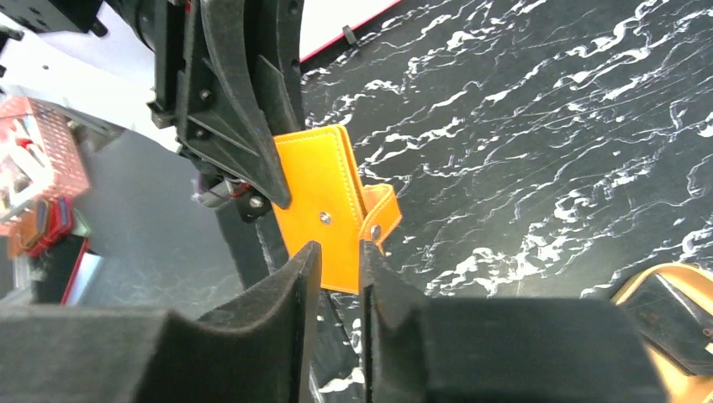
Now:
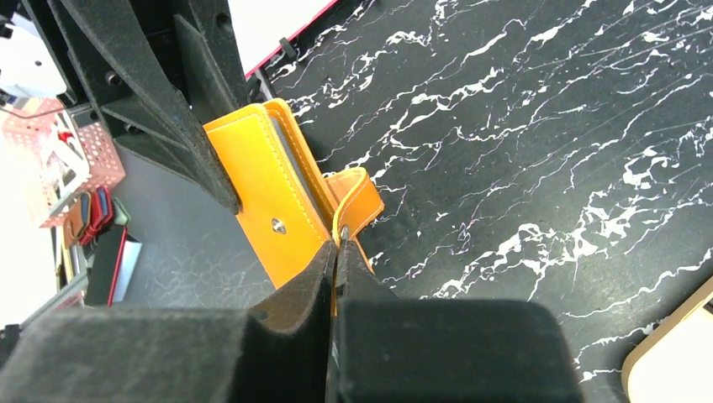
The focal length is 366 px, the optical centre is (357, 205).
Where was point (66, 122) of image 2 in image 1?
[26, 129]
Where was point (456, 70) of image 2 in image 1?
[425, 117]
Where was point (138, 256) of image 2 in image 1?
[96, 269]
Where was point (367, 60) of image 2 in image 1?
[347, 101]
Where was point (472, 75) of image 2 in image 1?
[438, 122]
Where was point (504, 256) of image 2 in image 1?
[460, 275]
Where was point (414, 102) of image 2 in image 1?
[387, 140]
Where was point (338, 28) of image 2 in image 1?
[322, 70]
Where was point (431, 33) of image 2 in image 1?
[404, 84]
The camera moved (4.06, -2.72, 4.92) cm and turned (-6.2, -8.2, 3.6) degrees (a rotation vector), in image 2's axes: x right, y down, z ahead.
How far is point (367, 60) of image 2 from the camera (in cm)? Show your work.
Match in image 1: (347, 101)
Lens distortion: small
Corrected for the turn = (347, 101) rotated by (6.2, 8.2, -3.6) degrees = (392, 55)
Parallax in x = 392 - 367 = 25 px
Pixels from centre = 392 - 357 = 35 px
Depth = (focal length × move right - pixels from centre × move ahead) / parallax = (366 × 4.06 - 35 × 4.92) / 25 = (1485.96 - 172.2) / 25 = 1313.76 / 25 = 52.6 cm
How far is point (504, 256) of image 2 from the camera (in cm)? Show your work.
Match in image 1: (460, 275)
Lens distortion: small
Corrected for the turn = (460, 275) rotated by (6.2, 8.2, -3.6) degrees = (521, 229)
Parallax in y = 229 - 256 = -27 px
Pixels from centre = 229 - 205 = 24 px
Depth = (focal length × move down - pixels from centre × move ahead) / parallax = (366 × (-2.72) - 24 × 4.92) / (-27) = (-995.52 - 118.08) / (-27) = -1113.6 / (-27) = 41.2 cm
